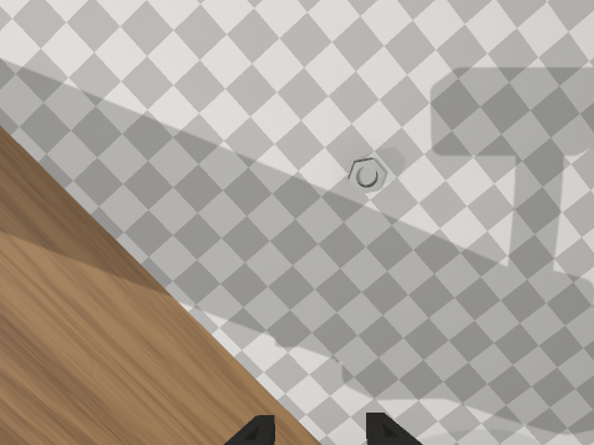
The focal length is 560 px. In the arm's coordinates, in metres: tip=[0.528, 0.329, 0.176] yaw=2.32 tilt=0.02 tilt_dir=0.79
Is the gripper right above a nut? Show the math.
Nut: at (366, 187)
Spot straight below the gripper: (317, 278)
Gap right in the picture ≈ 0.020 m
Gap up in the picture ≈ 0.040 m
Picture right, in the arm's axes = (cos(yaw), sin(yaw)) = (cos(2.32), sin(2.32)) = (-0.681, 0.732)
Picture up, in the arm's axes = (-sin(yaw), cos(yaw)) = (-0.732, -0.681)
Move = gap right · picture right + gap up · picture up = 0.020 · (-0.681, 0.732) + 0.040 · (-0.732, -0.681) = (-0.043, -0.013) m
Target = tip + move = (0.528, 0.329) + (-0.043, -0.013) = (0.485, 0.316) m
Length of the move = √((-0.043)² + (-0.013)²) = 0.045 m
Lined up (within 0.02 m)? 0.045 ≥ 0.02, so no
